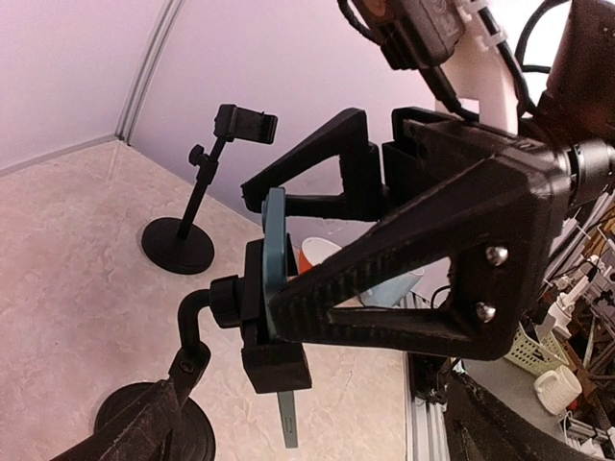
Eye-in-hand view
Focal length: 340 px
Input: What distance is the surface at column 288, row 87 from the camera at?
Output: 24.5 in or so.
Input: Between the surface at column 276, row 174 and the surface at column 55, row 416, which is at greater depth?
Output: My answer is the surface at column 55, row 416.
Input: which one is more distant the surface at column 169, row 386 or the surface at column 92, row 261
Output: I think the surface at column 92, row 261.
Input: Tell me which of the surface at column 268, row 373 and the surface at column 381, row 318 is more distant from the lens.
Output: The surface at column 268, row 373 is farther.
